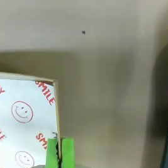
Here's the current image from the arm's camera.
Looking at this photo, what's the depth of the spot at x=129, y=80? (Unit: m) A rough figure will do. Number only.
0.18
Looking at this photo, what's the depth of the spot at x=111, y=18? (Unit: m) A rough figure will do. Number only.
0.16
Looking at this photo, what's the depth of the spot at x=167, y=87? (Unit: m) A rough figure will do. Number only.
0.18
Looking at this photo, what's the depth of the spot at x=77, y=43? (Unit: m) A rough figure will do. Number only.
0.17
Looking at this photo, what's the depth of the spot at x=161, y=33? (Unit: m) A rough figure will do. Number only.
0.17
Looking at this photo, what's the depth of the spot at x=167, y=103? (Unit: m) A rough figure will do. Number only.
0.18
